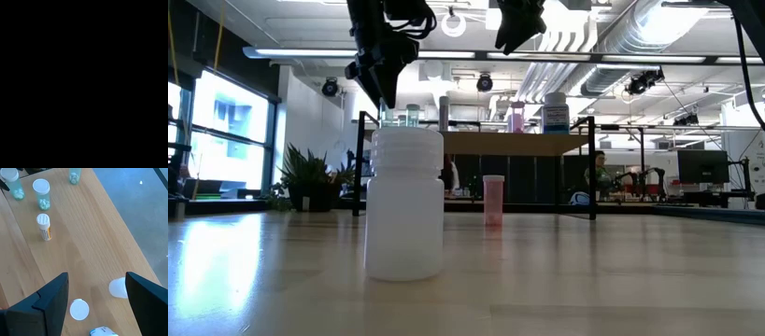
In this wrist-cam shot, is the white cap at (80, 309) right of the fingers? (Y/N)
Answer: N
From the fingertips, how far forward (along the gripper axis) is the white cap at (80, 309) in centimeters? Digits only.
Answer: 6.8
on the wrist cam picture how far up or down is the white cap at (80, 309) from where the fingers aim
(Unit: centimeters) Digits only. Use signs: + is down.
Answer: 8.7
